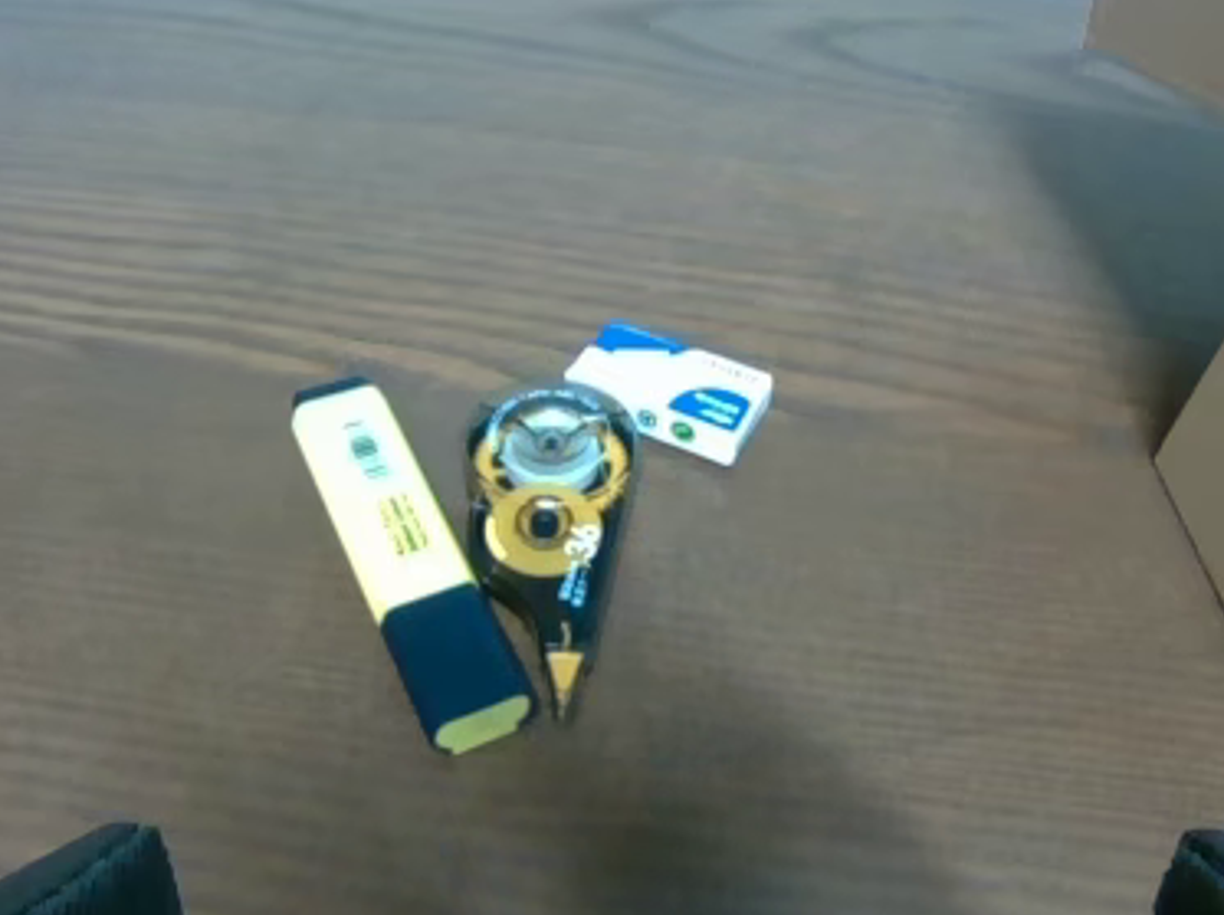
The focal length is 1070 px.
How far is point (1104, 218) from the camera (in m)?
0.404
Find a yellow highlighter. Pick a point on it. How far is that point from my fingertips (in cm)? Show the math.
Where the fingertips would meet: at (646, 887), depth ≈ 9.5 cm
Yellow highlighter: at (464, 677), depth ≈ 23.5 cm
Forward = object depth - fingertip depth = 23.5 - 9.5 = 14.0 cm
Right of the fingertips ≈ -4.2 cm
Down from the fingertips ≈ 0.3 cm
Total distance = sqrt(forward^2 + right^2 + down^2) = sqrt(14.0^2 + (-4.2)^2 + 0.3^2) = 14.6 cm
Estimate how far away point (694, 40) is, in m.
0.473
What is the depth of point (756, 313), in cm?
34.9
